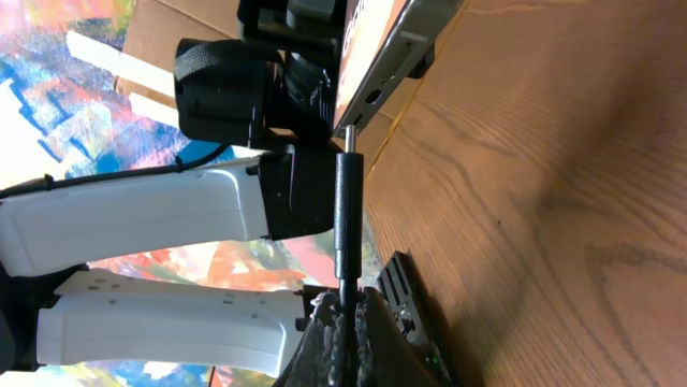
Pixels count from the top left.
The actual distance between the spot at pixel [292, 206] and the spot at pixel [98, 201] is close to 130 millimeters.
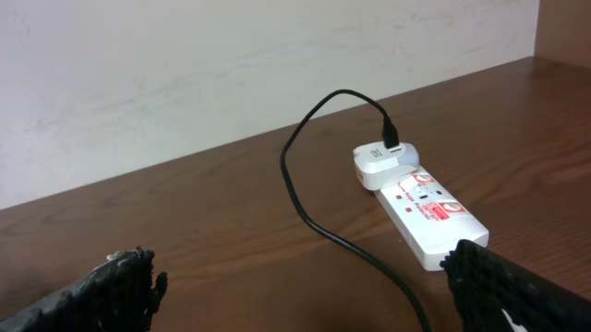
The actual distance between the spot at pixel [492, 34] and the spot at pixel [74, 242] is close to 832 millimeters.
